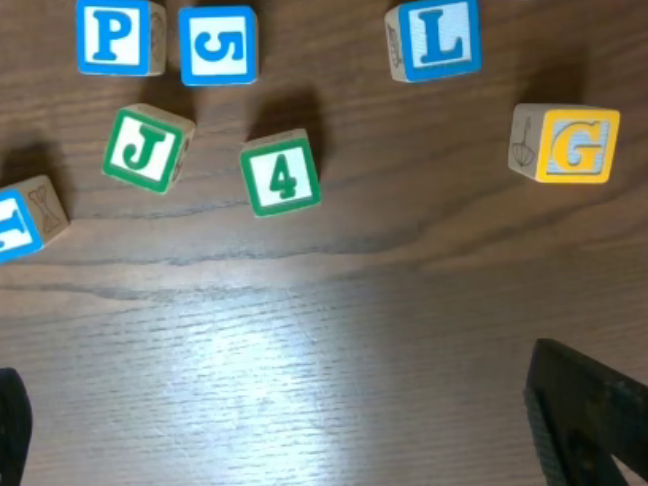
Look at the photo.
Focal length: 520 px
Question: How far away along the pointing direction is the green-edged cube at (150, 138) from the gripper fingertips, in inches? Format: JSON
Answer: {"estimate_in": 5.5}

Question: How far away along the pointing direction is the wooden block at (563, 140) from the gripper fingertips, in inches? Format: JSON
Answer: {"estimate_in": 5.1}

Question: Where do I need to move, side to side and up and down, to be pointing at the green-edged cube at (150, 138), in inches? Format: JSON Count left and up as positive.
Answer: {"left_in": 1.9, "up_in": 0.3}

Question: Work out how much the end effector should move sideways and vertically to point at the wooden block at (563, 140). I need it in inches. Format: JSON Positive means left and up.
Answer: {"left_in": -4.8, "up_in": 0.4}

